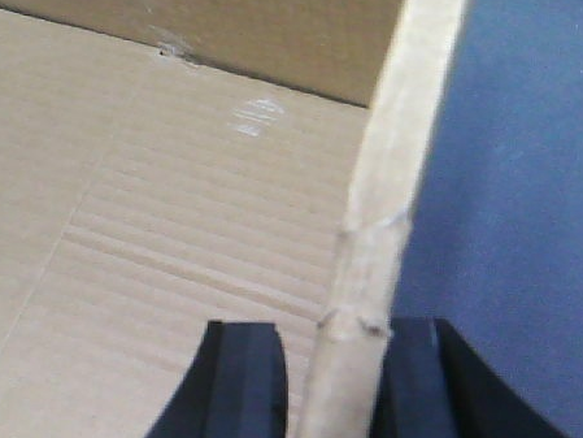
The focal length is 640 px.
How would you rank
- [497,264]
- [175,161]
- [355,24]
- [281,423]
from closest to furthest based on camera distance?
[281,423] < [355,24] < [175,161] < [497,264]

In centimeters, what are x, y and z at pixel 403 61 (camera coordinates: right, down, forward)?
(1.7, -2.4, 9.8)

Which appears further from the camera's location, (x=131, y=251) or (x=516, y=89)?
(x=516, y=89)

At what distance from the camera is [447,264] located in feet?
1.576

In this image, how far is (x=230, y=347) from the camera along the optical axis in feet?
0.328

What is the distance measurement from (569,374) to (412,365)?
394 millimetres

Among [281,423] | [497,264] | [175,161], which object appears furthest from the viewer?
[497,264]

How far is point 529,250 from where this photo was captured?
495mm

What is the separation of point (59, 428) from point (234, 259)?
102 millimetres

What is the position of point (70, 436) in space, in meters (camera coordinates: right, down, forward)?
(-0.093, 0.091, 0.283)

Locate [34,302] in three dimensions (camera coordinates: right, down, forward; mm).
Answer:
(-119, 38, 310)

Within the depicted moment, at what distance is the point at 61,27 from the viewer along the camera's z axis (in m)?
0.369

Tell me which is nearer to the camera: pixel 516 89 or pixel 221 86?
pixel 221 86

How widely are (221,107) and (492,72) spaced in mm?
344

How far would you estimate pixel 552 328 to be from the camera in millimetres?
459

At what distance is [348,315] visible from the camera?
3.61 inches

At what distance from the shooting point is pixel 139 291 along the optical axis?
30.5cm

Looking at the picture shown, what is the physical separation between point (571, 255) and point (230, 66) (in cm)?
30.8

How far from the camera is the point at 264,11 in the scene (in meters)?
0.284

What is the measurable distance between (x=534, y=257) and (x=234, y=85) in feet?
0.926

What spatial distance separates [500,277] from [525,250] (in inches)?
1.25

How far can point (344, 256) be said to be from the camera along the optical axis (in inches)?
3.69

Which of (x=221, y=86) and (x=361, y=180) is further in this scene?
(x=221, y=86)
